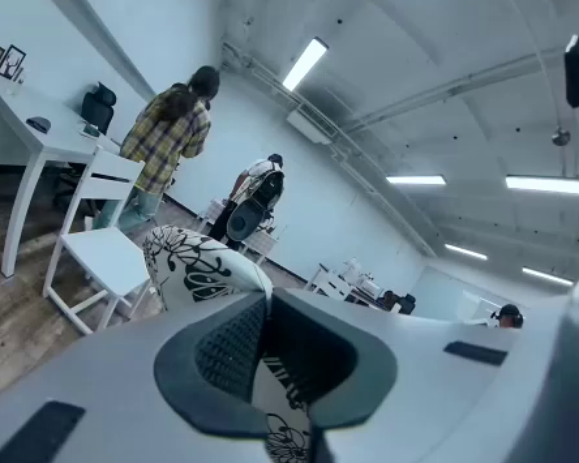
In the actual world, the cushion seen at (196,262) is how far from pixel (179,257)? Measure in cm. Tell me briefly.
Answer:
About 1.3cm, straight-line.
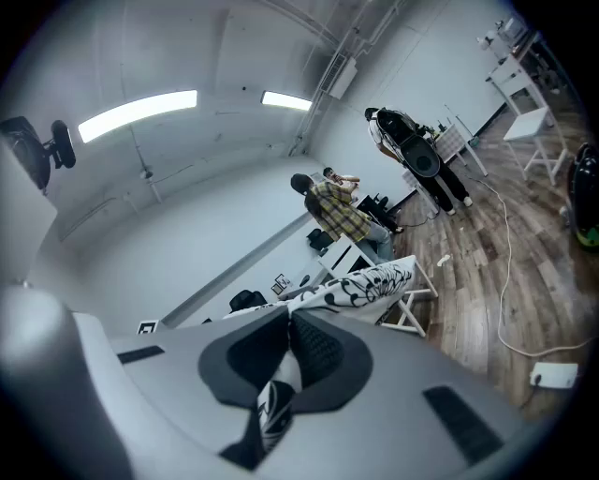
In the actual world, pixel (334,297) is how far from pixel (375,310)? Measure in cm. Tell me briefly.
Answer:
About 5.0cm, straight-line.
